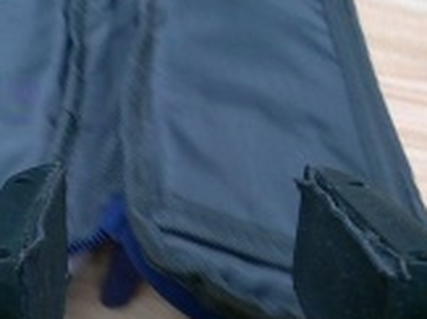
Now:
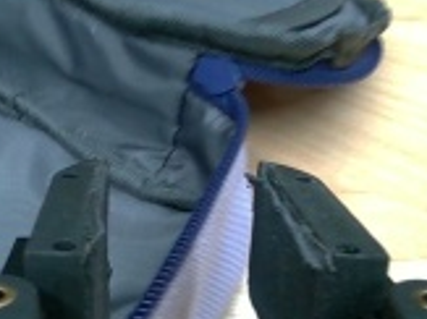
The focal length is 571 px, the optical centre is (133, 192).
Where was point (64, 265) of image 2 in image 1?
on the gripper
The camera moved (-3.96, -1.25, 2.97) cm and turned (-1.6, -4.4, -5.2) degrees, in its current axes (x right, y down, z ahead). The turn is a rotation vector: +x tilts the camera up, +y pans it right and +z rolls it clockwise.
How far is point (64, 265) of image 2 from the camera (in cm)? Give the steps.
Match in image 1: it moves with the camera, so can't triangulate
Estimated depth ~ 7.5 cm
